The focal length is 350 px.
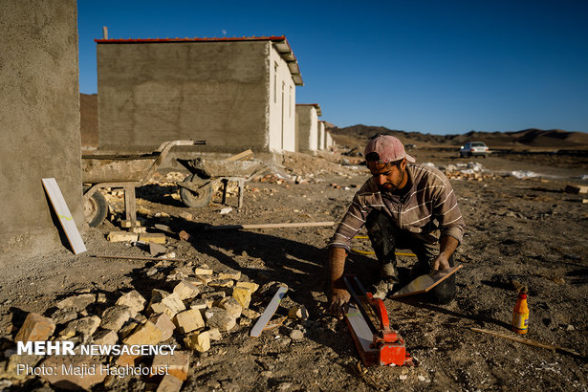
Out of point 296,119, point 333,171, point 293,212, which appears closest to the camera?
point 293,212

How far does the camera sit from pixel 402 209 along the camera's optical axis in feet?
9.15

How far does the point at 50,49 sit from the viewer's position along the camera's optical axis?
9.58ft

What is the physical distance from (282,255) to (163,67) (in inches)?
332

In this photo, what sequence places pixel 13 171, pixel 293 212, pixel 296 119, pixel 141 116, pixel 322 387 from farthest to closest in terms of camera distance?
1. pixel 296 119
2. pixel 141 116
3. pixel 293 212
4. pixel 13 171
5. pixel 322 387

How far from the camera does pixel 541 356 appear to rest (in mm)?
2140

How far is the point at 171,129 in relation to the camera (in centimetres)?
1029

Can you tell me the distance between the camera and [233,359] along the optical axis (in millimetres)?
2036

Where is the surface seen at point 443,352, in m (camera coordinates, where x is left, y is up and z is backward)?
(-0.93, -0.97, -2.16)

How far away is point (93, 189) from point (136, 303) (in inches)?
97.3

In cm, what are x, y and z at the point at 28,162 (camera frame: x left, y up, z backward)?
(217, 28, -284)

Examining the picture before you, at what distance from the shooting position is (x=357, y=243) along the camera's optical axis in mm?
4504

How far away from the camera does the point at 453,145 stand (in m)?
70.9

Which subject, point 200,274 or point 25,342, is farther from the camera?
point 200,274

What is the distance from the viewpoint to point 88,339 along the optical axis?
6.54ft

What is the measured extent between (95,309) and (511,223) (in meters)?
5.94

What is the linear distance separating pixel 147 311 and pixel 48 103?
199 cm

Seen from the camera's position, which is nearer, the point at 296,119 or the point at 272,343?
the point at 272,343

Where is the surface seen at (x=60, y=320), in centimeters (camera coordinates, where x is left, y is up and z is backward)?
(144, -77, -215)

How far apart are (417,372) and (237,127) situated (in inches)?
358

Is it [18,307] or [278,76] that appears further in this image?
[278,76]

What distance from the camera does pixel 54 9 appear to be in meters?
2.95

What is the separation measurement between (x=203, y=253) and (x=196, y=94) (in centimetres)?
753
